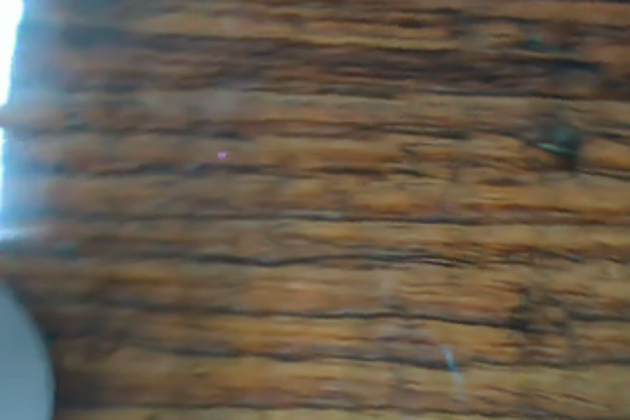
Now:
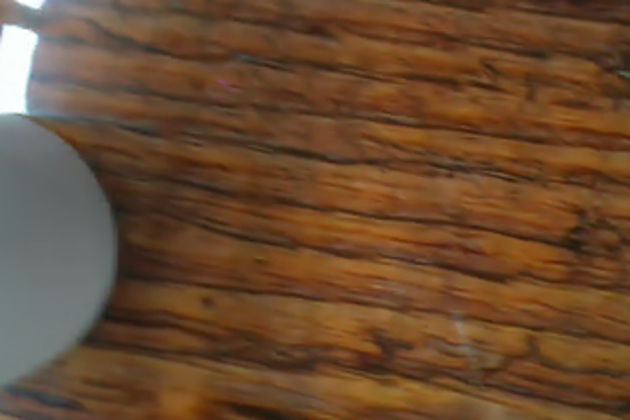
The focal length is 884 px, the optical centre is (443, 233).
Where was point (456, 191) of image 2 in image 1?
[393, 282]
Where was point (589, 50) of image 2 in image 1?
[508, 125]
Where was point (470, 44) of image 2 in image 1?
[387, 131]
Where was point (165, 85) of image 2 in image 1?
[81, 205]
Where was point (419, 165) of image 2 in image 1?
[350, 260]
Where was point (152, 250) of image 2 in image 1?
[88, 374]
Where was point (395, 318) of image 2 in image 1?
[350, 419]
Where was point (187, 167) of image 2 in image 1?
[111, 287]
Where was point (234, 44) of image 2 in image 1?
[148, 156]
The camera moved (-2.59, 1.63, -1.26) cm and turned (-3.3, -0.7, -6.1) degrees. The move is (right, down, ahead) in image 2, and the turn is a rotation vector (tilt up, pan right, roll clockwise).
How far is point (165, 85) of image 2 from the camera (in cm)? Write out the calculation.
Same point in image 1: (81, 205)
Lens distortion: small
Without the rotation = (81, 205) rotated by (3.3, 0.7, 6.1) degrees = (100, 116)
Parallax in x = 100 − 165 = -65 px
Pixels from centre = 100 − 443 = -343 px
Depth = (focal length × move right − pixels from centre × move ahead) / parallax = (884 × (-2.59) − (-343) × (-1.26)) / (-65) = (-2289.56 − 432.18) / (-65) = -2721.74 / (-65) = 41.9 cm
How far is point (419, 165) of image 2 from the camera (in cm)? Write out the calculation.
Same point in image 1: (350, 260)
Lens distortion: small
Without the rotation = (350, 260) rotated by (3.3, 0.7, 6.1) degrees = (361, 200)
Parallax in x = 361 − 419 = -58 px
Pixels from centre = 361 − 443 = -82 px
Depth = (focal length × move right − pixels from centre × move ahead) / parallax = (884 × (-2.59) − (-82) × (-1.26)) / (-58) = (-2289.56 − 103.32) / (-58) = -2392.88 / (-58) = 41.3 cm
